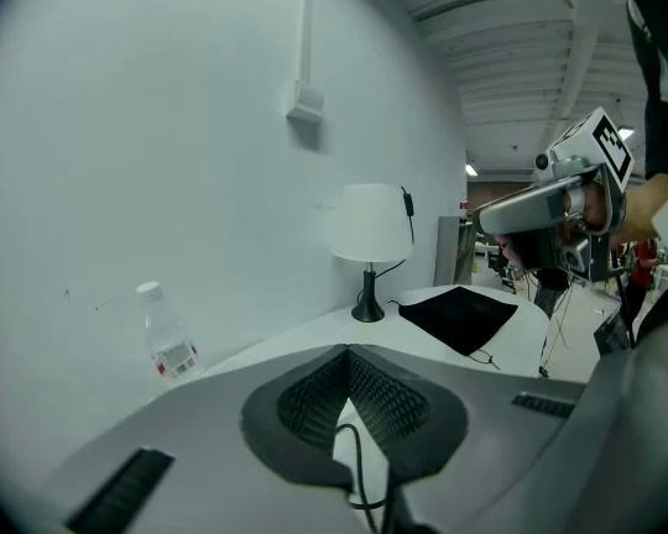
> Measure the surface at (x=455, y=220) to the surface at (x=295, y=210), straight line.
around 102.6 cm
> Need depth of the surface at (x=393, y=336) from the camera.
around 42.7 cm
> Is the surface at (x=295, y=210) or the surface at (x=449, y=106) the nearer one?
the surface at (x=295, y=210)
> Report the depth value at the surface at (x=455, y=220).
around 99.3 cm
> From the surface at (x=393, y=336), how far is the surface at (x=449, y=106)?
around 179.8 cm
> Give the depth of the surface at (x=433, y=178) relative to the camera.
around 93.9 cm
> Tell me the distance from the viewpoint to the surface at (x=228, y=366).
around 34.3 cm
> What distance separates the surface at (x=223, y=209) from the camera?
around 32.3 cm
